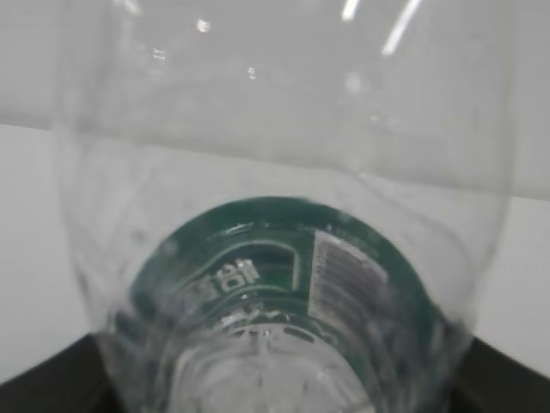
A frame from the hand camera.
estimated depth of the surface at [383, 49] (inches): 14.6
estimated depth of the surface at [69, 355] (inches): 2.9
estimated depth of the surface at [398, 40] (inches): 14.3
estimated depth of the surface at [498, 283] (inches): 11.8
